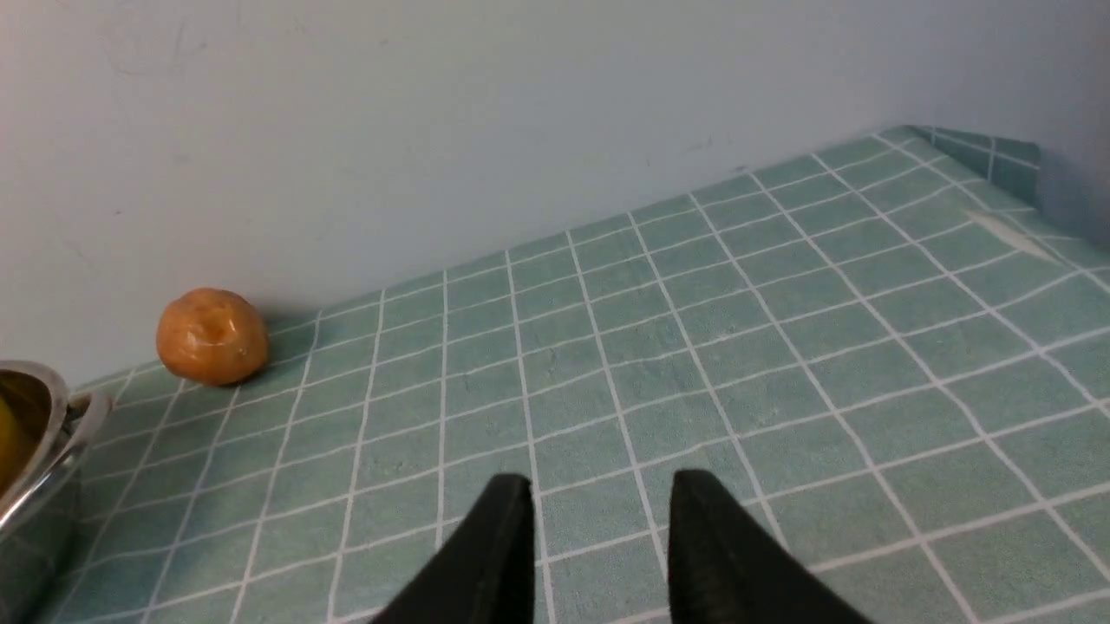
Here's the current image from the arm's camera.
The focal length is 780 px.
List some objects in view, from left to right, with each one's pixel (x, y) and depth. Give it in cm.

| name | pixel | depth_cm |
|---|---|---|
| yellow fruit | [16, 447] | 41.2 |
| silver metal bowl | [39, 510] | 35.4 |
| orange pumpkin | [209, 336] | 50.8 |

